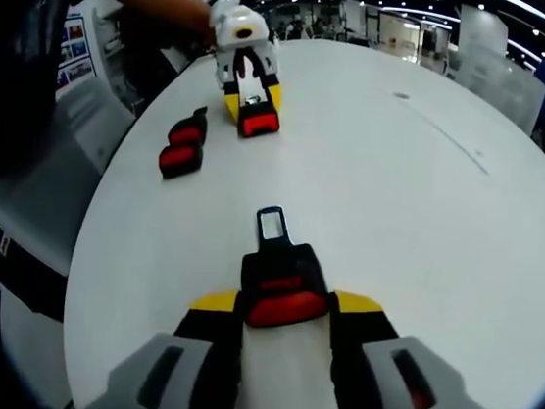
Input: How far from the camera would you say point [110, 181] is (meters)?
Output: 0.252 m
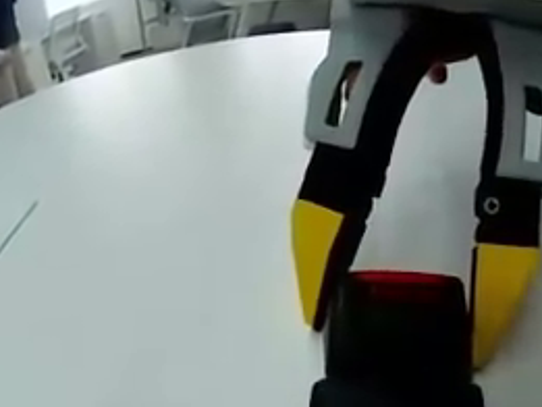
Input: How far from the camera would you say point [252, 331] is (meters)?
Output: 0.175 m
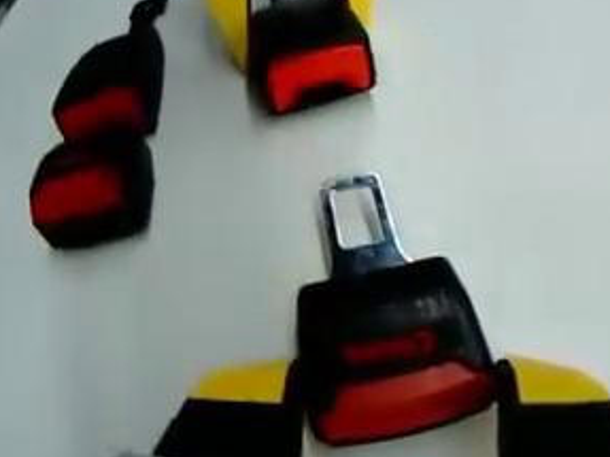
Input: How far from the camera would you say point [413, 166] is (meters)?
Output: 0.170 m
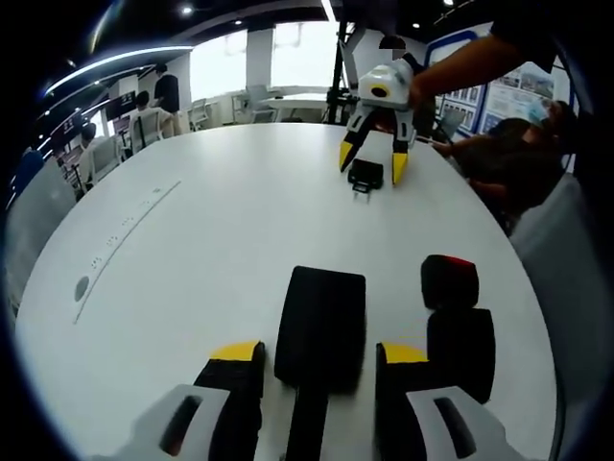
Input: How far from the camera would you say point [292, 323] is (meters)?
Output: 0.105 m
